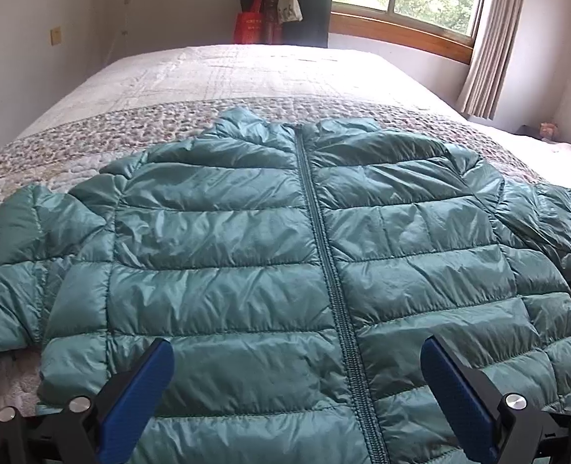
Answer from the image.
Relative to the camera, is pixel 189,67 nearer than pixel 162,133? Return a boolean.
Answer:
false
Any idea how far pixel 462,154 is from pixel 162,133? In cm, please.
Answer:
It comes to 38.9 cm.
In the actual world, pixel 367,73 is how far from pixel 379,360? In cm, please.
Answer:
~77.6 cm
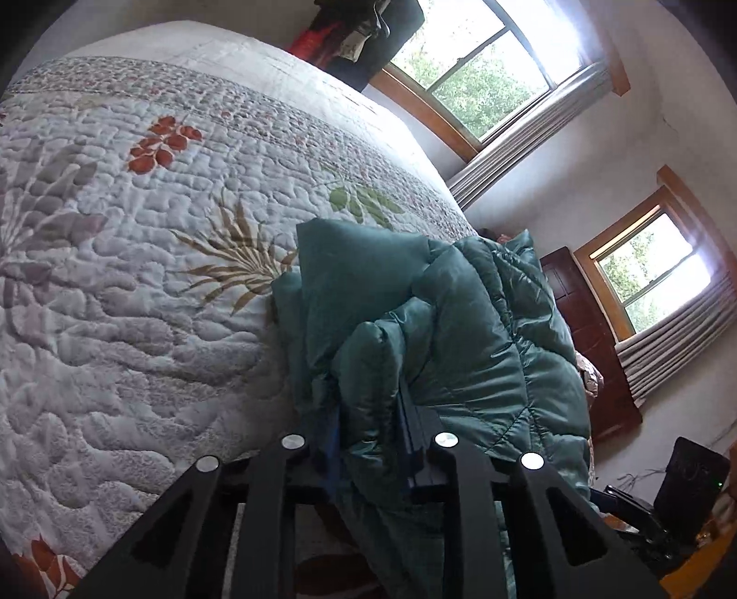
Relative to the camera, is pixel 495,178 nearer than pixel 211,104? Return a boolean.
Answer:
false
Any idea how far pixel 212,350 is from pixel 200,321? In cm, please.
Answer:
It comes to 1.7 cm.
In the actual world, pixel 360,468 is how far from pixel 495,178? In cm, please.
Answer:
~240.9 cm
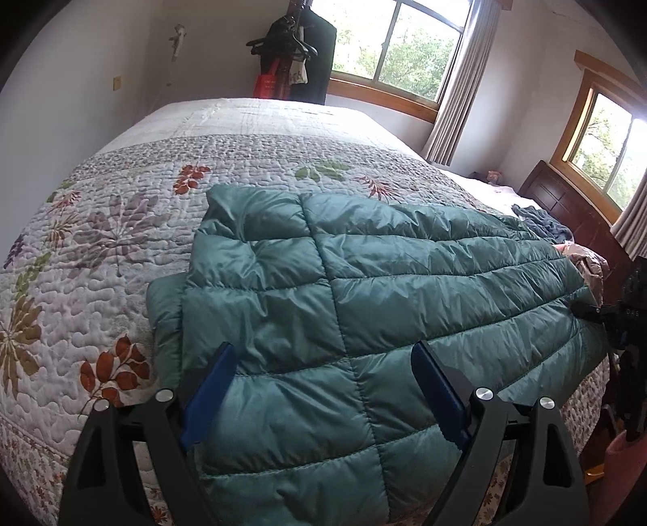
Relative to the camera, is pixel 136,227 nearer than pixel 273,230? Return a boolean.
Answer:
false
Any idea how far pixel 273,230 is from pixel 297,137? In cm, please.
Answer:
It comes to 46.8 cm.
In the actual world, pixel 343,419 is how far from pixel 228,94? In cm, please.
Answer:
~190.8 cm
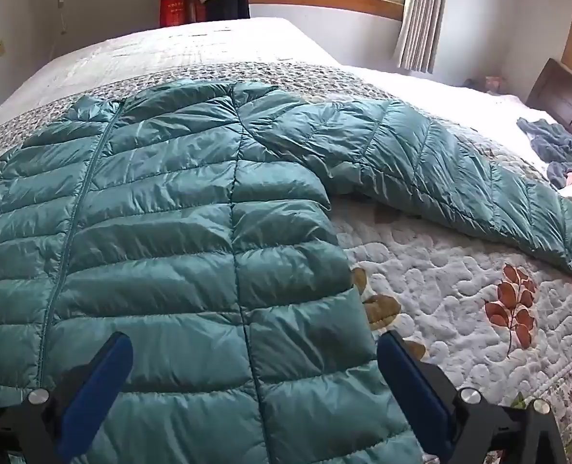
Relative to the camera, is pixel 388,152 nearer than pixel 481,118? Return a boolean.
Answer:
true
Any idea how far pixel 388,152 is from pixel 481,118? In cm, please.
Answer:
It comes to 139.1 cm.
In the actual world, pixel 27,383 is how far from pixel 6,336? In cm, please.
Answer:
~4.5 cm
